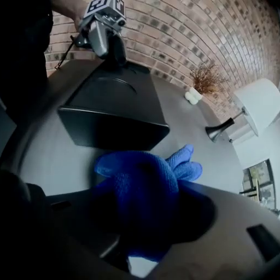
**Between pixel (89, 102) and the tray near (112, 109), what's the distance? Use mm.**
~30 millimetres

**Between pixel (185, 121) and pixel (112, 76), what's the distance? Use mm.**
~293 millimetres

**Between pixel (183, 124) and pixel (199, 98), what's the distance? Use mm.**
~269 millimetres

**Between pixel (182, 91) and pixel (168, 135), what's the distance? Use mm.**
~459 millimetres

**Please report the distance between the lens and the tray near (112, 109). Use mm.**
~96 millimetres

